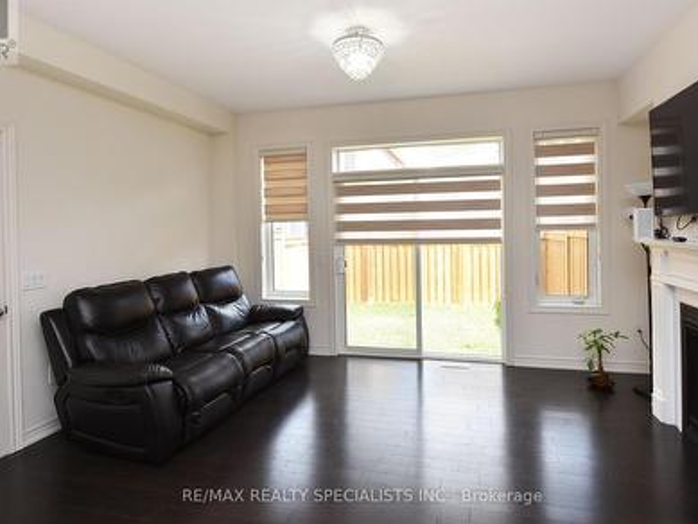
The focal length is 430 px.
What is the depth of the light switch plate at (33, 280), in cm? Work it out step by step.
Opposite edges: (21, 280), (45, 280)
Physical size ~ 16.7 cm
Apparent size = 45 - 21 = 24 px
Distance from the camera = focal length * physical size / apparent size = 430 * 16.7 / 24 = 299.2 cm
